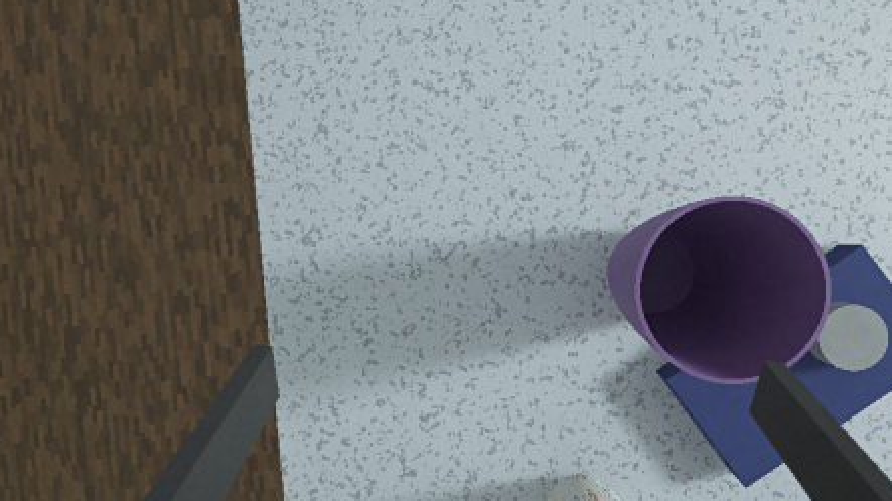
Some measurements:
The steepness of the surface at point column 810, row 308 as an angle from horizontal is 89 deg.
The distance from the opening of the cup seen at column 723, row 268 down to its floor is 6.0 inches.
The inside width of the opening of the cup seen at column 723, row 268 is 3.7 inches.
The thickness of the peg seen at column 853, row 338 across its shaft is 1.9 inches.
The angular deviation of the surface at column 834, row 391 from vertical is 90 deg.
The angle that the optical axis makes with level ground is 83 deg.
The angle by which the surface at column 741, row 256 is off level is 84 deg.
